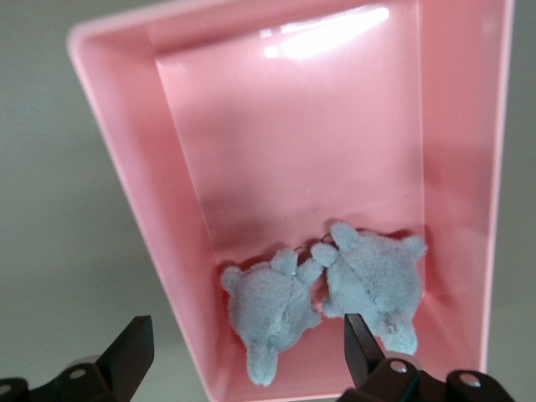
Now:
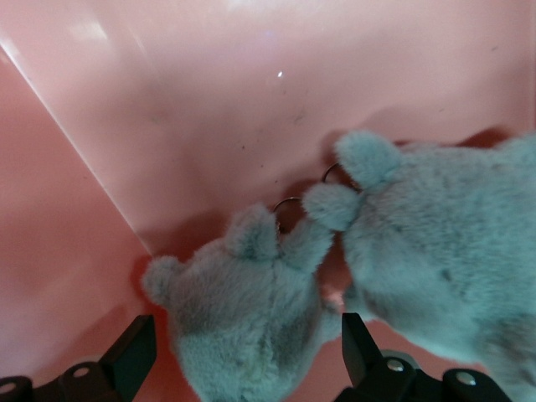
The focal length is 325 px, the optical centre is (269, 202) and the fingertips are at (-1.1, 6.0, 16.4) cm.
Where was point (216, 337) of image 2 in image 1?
[263, 308]
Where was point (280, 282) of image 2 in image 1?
[295, 287]
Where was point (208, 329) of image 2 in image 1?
[259, 303]
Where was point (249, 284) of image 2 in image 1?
[281, 285]
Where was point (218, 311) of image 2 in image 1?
[265, 296]
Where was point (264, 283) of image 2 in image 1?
[288, 286]
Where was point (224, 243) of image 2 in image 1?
[270, 264]
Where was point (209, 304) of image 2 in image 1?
[261, 292]
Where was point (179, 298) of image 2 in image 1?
[243, 288]
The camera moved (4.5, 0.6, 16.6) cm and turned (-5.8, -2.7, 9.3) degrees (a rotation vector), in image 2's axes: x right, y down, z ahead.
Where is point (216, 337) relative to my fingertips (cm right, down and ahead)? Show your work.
Match in image 1: (263, 308)
Lens distortion: small
Without the rotation = (263, 308) rotated by (5.8, 2.7, -9.3) degrees = (292, 271)
Shift in x = 292 - 216 = 76 px
Pixels from centre = 292 - 269 = 23 px
Depth = (focal length · move right - pixels from centre · move ahead) / shift = (325 · 4.5 - 23 · 16.6) / 76 = (1462.5 - 381.8) / 76 = 1080.7 / 76 = 14.2 cm
Right of the camera = (x - centre x) · depth / focal length = (216 - 269) · 14.2 / 325 = -2.3 cm
Down from the camera = (y - centre y) · depth / focal length = (337 - 202) · 14.2 / 325 = 5.9 cm
Offset = (right, down, depth) - fingertips = (-2.3, 5.9, 14.2) - (-1.1, 6.0, 16.4) = (-1.2, -0.1, -2.2) cm
Between the fingers? yes
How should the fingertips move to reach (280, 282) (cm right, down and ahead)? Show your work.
Match in image 1: (295, 287)
Lens distortion: small
Without the rotation = (295, 287) rotated by (5.8, 2.7, -9.3) degrees = (320, 247)
Shift in x = 320 - 280 = 40 px
Pixels from centre = 320 - 269 = 51 px
Depth = (focal length · move right - pixels from centre · move ahead) / shift = (325 · 4.5 - 51 · 16.6) / 40 = (1462.5 - 846.6) / 40 = 615.9 / 40 = 15.4 cm
Right of the camera = (x - centre x) · depth / focal length = (280 - 269) · 15.4 / 325 = 0.5 cm
Down from the camera = (y - centre y) · depth / focal length = (282 - 202) · 15.4 / 325 = 3.8 cm
Offset = (right, down, depth) - fingertips = (0.5, 3.8, 15.4) - (-1.1, 6.0, 16.4) = (1.6, -2.2, -1.0) cm
Between the fingers? no
